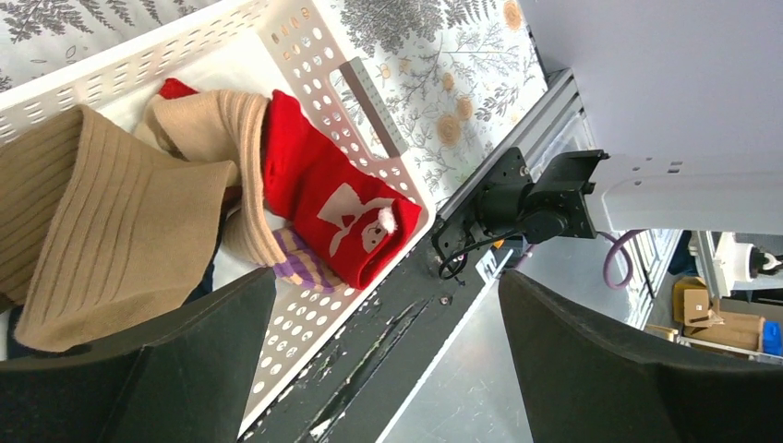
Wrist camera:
1. Within the frame, could more equal-width items be lined up side by side to the left of the white basket at pixel (259,46) than to its right?
1. no
2. yes
1
2. Which way should the white basket at pixel (259,46) slide to get closer to the centre of the photo, right or left?
1. left
2. right
2
